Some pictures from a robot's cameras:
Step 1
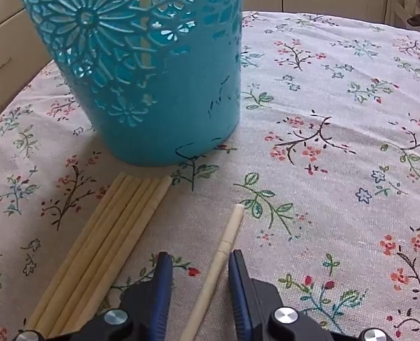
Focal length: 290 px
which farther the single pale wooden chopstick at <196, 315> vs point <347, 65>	point <347, 65>
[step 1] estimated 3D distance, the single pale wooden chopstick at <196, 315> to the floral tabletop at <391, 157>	14.5cm
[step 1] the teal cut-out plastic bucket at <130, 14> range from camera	10.1cm
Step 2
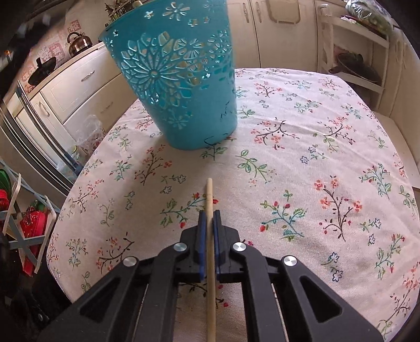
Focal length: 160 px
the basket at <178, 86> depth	11.6cm
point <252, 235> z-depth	11.3cm
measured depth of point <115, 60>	10.0cm
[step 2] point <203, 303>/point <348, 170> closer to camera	point <203, 303>
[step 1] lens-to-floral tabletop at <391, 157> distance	15.8cm
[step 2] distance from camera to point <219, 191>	14.4cm
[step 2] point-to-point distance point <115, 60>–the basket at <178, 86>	7.0cm
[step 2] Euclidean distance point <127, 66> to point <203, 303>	19.4cm
